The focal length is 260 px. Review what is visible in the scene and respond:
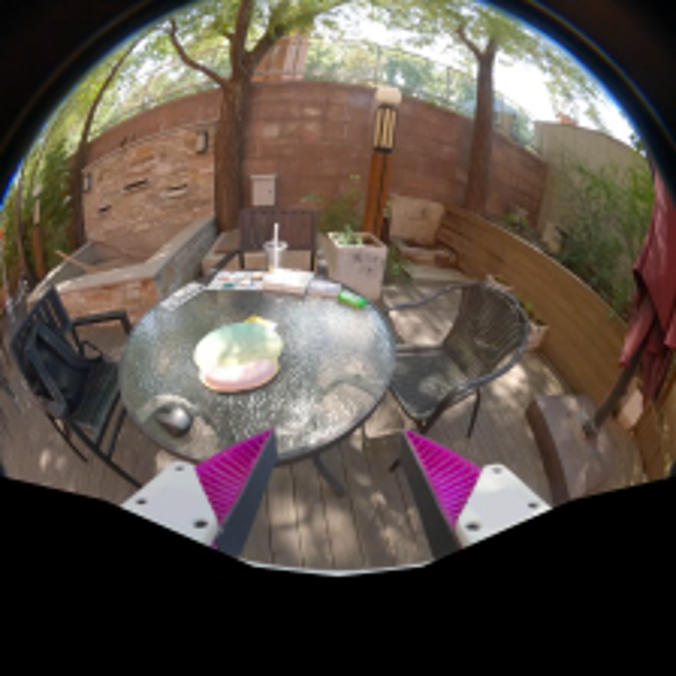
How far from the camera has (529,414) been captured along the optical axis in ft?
4.512

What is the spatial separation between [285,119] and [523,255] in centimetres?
337.9

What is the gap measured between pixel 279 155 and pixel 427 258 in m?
2.483

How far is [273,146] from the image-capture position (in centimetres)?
277.6

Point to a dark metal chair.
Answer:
(61, 363)

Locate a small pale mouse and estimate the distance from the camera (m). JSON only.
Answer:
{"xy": [173, 414], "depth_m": 0.419}

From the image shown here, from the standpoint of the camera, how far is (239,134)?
8.152 ft

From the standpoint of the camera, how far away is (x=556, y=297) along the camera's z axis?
5.932ft

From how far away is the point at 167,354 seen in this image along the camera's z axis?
58.2cm

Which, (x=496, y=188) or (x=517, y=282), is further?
(x=496, y=188)

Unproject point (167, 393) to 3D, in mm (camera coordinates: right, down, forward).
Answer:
(-381, 126, 488)

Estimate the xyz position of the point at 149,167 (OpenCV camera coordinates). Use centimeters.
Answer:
(-262.6, -235.6, 228.4)

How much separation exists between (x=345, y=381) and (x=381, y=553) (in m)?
0.830

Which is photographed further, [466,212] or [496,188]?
[496,188]

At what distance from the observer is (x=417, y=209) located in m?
3.489

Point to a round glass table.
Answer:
(303,387)

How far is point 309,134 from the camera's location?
274.4 cm

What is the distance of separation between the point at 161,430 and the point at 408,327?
1.963 metres

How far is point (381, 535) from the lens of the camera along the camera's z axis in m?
0.859

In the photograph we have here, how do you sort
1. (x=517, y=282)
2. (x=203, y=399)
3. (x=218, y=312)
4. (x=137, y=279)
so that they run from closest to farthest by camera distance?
1. (x=203, y=399)
2. (x=218, y=312)
3. (x=137, y=279)
4. (x=517, y=282)

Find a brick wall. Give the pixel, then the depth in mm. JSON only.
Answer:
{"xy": [288, 146], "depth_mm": 2815}
